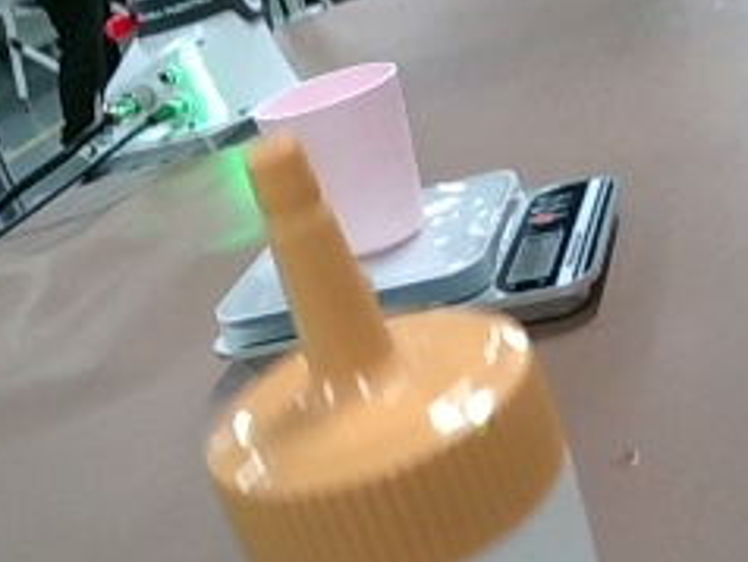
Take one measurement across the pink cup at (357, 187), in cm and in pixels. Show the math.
True size ≈ 9.9 cm
Endpoints: (320, 76), (378, 249)
Size in pixels = √((378 - 320)² + (249 - 76)²) = 182 px
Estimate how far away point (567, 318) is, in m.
0.572
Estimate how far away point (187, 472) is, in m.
0.547
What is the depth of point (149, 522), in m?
0.514
